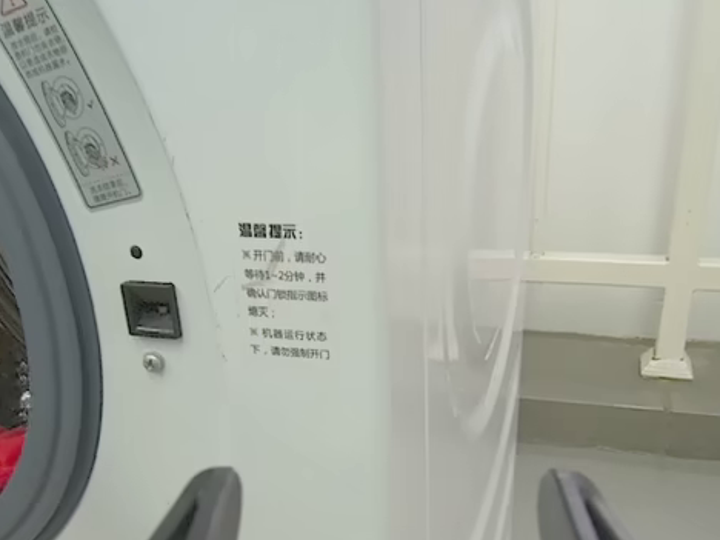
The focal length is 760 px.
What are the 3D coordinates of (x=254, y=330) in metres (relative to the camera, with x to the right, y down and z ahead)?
(-0.036, 0.020, 0.254)

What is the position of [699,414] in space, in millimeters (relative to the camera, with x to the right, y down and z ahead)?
(458, 192, 999)

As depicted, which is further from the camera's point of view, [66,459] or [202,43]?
[66,459]

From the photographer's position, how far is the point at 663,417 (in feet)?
3.327

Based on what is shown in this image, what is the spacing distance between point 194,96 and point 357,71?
0.165 feet

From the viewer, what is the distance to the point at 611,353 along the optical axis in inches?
47.22

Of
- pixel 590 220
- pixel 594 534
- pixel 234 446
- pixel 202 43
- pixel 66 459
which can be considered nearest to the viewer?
pixel 594 534

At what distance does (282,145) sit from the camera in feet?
0.770

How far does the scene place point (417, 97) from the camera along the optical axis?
9.88 inches

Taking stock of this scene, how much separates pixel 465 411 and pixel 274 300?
17.5 centimetres

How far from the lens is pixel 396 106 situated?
236 mm

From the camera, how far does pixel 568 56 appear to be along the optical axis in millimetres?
1163

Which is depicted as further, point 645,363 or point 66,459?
point 645,363

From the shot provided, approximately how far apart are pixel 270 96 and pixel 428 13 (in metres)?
0.062

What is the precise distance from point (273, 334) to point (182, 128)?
0.225ft

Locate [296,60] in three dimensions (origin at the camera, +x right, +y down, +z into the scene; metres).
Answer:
(-0.018, -0.057, 0.227)

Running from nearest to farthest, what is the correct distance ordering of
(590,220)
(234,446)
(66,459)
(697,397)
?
1. (234,446)
2. (66,459)
3. (697,397)
4. (590,220)

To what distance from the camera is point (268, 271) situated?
0.247 metres

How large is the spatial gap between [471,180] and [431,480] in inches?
5.43

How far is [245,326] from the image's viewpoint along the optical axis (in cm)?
25.5

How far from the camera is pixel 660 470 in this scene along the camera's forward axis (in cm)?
99.4

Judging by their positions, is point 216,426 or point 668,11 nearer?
point 216,426

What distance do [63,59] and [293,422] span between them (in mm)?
142
